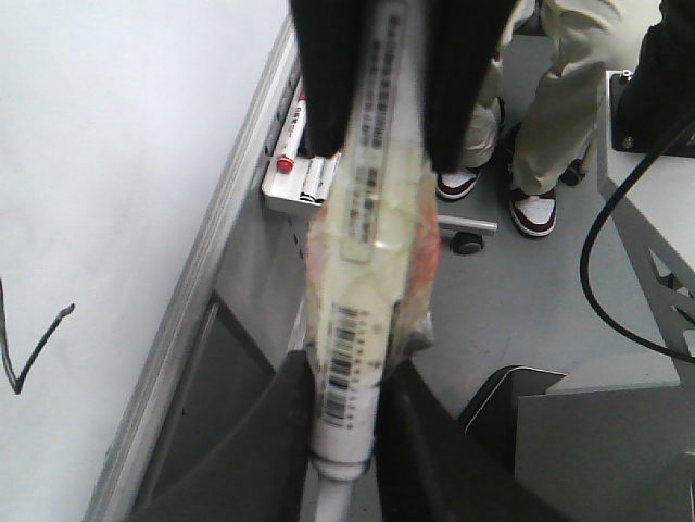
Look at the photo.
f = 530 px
Prompt: What's the range from the camera to the spot at pixel (469, 176)?
A. 46cm
B. 29cm
C. 76cm
D. 123cm
Response: D. 123cm

Prompt: What distance separates the spot at pixel (530, 161) from the spot at pixel (356, 370)?
A. 109cm
B. 23cm
C. 50cm
D. 11cm
Response: A. 109cm

Prompt: So how far away from us is the spot at pixel (623, 175) in this picture?
A. 22cm
B. 42cm
Response: B. 42cm

Prompt: Hey, which is nearer the camera, the spot at pixel (356, 370) or the spot at pixel (530, 161)?
A. the spot at pixel (356, 370)
B. the spot at pixel (530, 161)
Response: A. the spot at pixel (356, 370)

Prompt: Give me the difference in range between the spot at pixel (560, 225) and the spot at pixel (282, 475), the first being farther.
A. 114cm
B. 210cm
Response: A. 114cm

Prompt: What is the depth value of the spot at pixel (421, 414)?
A. 9cm
B. 18cm
Response: A. 9cm

Prompt: How far is the spot at pixel (421, 414) located from the spot at pixel (560, 225)?
A. 172cm
B. 122cm
Response: B. 122cm

